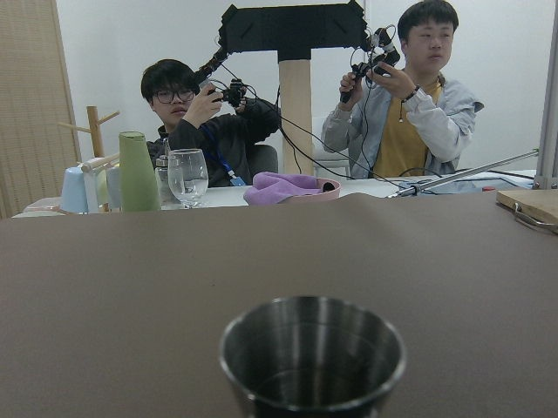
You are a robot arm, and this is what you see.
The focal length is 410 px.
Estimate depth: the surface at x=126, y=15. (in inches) 92.0
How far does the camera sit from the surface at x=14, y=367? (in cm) 29.2
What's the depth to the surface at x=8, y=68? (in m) 1.733
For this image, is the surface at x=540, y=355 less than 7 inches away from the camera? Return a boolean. False
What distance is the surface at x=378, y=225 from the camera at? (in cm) 56.9
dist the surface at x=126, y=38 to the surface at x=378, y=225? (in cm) 231.7
